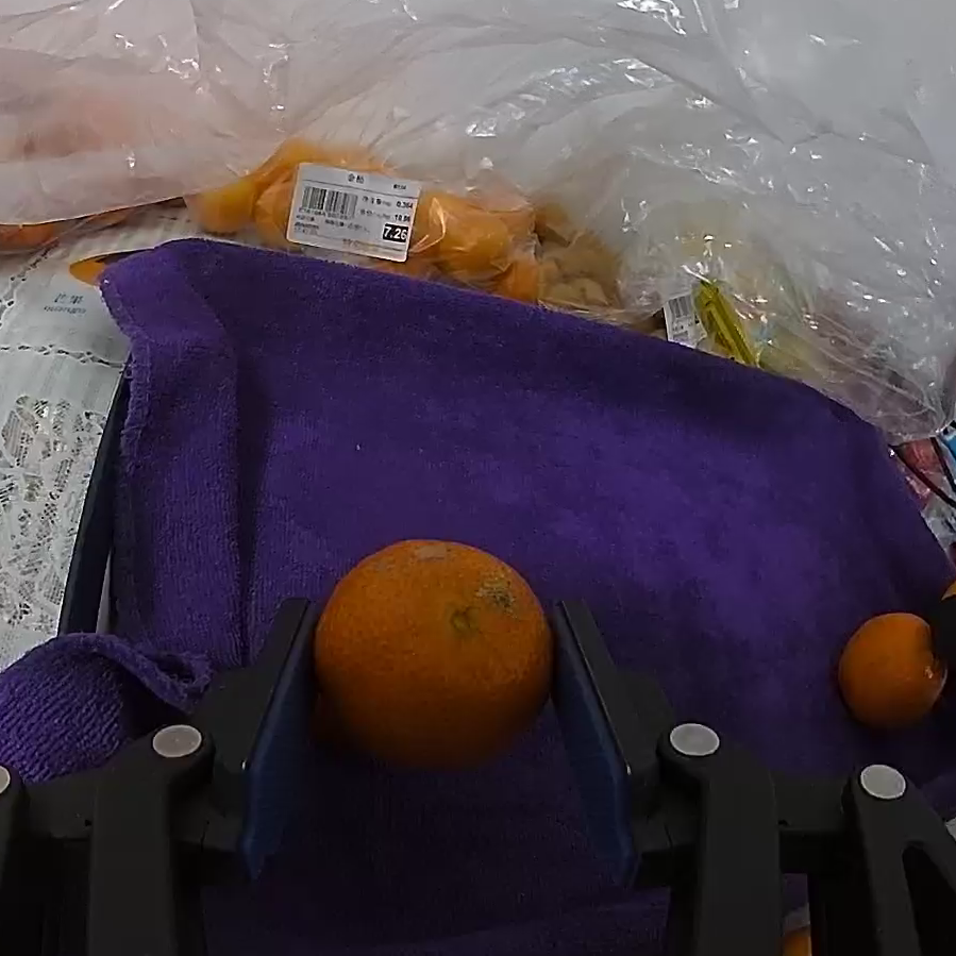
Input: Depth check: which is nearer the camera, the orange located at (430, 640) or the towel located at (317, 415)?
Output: The orange.
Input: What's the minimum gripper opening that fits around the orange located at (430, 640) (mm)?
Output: 38 millimeters.
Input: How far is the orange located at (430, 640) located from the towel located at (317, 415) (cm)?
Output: 12.6 centimeters.
